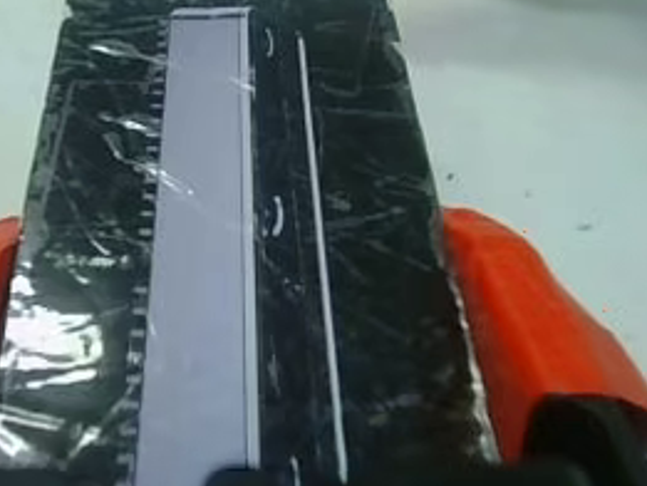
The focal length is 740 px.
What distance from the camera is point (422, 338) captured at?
0.104 meters

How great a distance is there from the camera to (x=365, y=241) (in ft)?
0.373

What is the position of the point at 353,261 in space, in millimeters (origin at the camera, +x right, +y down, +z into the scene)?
(4, 3, 111)

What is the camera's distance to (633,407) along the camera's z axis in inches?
3.31

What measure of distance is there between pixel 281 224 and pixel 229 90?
31mm

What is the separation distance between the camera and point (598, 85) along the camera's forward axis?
0.706 feet

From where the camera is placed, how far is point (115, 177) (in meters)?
0.114

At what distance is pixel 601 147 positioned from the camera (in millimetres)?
193

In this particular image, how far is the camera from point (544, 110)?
0.199 metres

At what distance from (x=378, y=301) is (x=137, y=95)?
5.5 centimetres

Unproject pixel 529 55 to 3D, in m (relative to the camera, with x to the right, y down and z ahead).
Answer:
(0.056, -0.051, 0.219)

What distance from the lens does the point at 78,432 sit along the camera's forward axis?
0.285 ft
